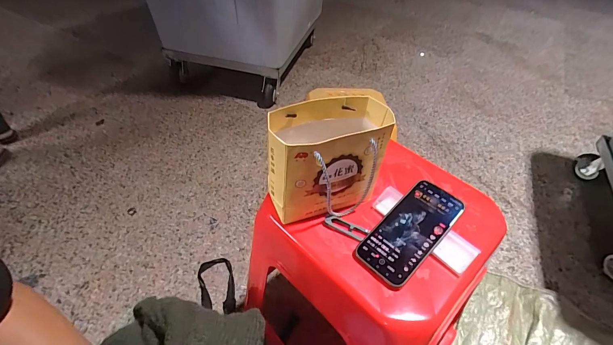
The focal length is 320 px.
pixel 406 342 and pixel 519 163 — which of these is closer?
pixel 406 342

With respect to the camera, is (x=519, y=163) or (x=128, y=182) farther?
(x=519, y=163)

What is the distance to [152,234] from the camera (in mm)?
981

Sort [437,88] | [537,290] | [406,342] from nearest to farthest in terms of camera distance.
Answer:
[406,342], [537,290], [437,88]

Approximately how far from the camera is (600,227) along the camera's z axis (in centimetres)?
100.6

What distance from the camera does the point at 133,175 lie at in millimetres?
1134

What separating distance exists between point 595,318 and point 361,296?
88.7 cm

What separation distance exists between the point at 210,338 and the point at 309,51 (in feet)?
5.783

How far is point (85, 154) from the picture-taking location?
116.4 cm

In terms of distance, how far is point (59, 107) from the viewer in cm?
132.2

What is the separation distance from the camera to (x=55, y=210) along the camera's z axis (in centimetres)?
100.5

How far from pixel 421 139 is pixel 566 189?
543 mm

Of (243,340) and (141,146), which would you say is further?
(141,146)

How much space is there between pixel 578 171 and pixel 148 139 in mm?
1617

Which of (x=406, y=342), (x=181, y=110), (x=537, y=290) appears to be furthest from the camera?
(x=181, y=110)

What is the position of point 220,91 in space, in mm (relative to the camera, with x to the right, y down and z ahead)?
(-397, -376, 1498)

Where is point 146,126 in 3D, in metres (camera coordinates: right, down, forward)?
(-0.641, -0.186, 1.301)

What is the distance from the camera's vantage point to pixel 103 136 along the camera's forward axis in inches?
48.49

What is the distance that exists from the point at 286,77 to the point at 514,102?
3.642ft

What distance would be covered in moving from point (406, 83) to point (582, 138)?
2.553 feet

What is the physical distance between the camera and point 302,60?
1.713 metres

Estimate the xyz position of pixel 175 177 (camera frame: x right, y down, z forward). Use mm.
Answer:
(-462, 18, 1145)

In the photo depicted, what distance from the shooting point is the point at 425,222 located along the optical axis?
0.445 meters
